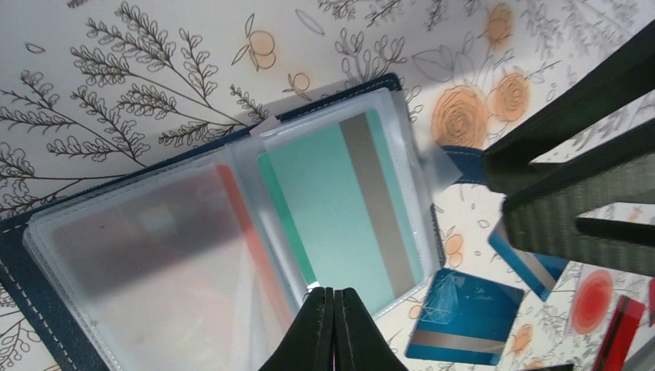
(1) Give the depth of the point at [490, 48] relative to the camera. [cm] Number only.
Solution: 17.3
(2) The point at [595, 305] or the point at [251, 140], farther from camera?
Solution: point at [595, 305]
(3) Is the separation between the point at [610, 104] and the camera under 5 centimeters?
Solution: No
